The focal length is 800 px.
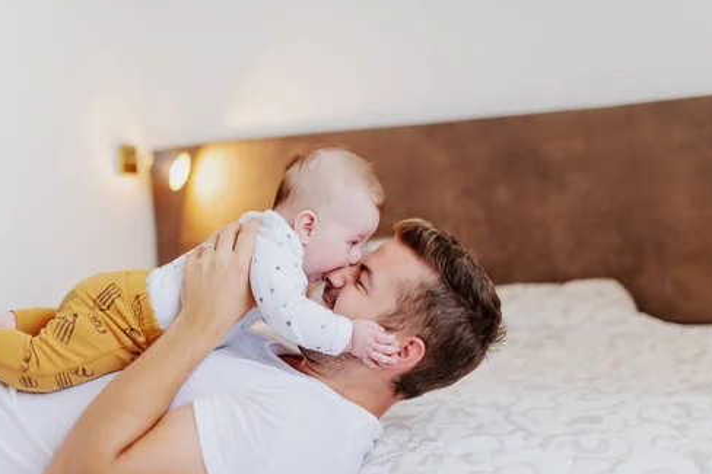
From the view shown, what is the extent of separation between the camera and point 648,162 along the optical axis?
114 inches

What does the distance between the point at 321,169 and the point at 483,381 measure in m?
0.83

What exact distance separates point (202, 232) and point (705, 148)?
1973 mm

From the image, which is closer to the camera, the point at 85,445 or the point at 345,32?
the point at 85,445

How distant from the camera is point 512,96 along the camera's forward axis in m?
3.11

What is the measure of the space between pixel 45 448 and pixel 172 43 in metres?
2.55

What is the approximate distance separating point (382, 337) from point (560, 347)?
125 centimetres

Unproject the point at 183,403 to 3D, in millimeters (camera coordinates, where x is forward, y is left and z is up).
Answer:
(1230, 270, -259)

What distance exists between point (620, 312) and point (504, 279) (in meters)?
0.50

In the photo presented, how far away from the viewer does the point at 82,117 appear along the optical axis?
3011 mm

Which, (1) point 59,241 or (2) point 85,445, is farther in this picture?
(1) point 59,241

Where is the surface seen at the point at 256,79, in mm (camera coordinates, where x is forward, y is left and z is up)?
(3382, 426, 672)

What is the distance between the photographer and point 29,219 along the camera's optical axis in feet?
8.81

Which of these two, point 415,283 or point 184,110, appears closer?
point 415,283

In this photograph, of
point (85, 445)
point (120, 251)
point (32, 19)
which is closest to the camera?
point (85, 445)

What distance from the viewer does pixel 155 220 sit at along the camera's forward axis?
11.4ft

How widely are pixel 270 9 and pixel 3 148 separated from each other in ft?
4.29

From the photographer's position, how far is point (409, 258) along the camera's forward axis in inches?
54.4

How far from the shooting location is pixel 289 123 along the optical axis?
3.34 m

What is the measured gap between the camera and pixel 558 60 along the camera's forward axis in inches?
121

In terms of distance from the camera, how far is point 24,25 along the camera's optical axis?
8.74 ft

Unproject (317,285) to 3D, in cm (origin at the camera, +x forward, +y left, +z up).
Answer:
(147, 7, -9)

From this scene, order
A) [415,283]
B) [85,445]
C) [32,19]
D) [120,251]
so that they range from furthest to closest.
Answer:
[120,251]
[32,19]
[415,283]
[85,445]
